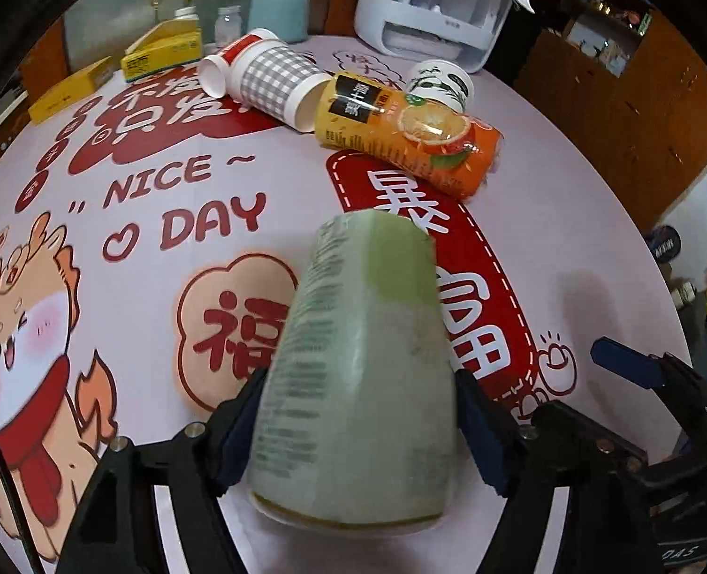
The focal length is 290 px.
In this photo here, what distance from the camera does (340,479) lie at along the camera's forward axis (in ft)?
0.19

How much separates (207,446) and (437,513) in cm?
6.9

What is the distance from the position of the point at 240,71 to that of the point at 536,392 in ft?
1.07

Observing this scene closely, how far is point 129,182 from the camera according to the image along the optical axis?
16.5 centimetres

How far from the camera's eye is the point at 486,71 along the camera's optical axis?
535 millimetres

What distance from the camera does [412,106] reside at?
6.39 inches

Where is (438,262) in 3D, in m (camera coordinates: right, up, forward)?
(0.053, 0.015, 0.174)

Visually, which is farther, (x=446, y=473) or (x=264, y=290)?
(x=264, y=290)

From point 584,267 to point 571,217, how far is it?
74 millimetres

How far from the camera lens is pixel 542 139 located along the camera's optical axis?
0.36 metres

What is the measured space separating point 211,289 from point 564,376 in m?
0.23

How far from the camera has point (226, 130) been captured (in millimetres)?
208

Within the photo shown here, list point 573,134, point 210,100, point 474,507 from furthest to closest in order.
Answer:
point 573,134 → point 210,100 → point 474,507

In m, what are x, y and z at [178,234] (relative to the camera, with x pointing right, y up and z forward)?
(-0.107, 0.033, 0.151)

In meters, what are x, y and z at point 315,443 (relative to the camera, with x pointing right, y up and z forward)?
(-0.010, -0.039, 0.064)

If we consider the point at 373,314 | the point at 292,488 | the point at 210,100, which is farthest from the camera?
the point at 210,100

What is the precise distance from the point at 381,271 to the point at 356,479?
0.201ft

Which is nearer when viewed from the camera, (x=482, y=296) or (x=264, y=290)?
(x=264, y=290)

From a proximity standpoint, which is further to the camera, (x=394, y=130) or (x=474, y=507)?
(x=394, y=130)

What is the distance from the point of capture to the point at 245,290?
0.14 m

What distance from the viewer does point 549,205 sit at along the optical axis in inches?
9.78

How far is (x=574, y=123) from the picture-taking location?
117.4 cm

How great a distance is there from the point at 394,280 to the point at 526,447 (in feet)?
0.22
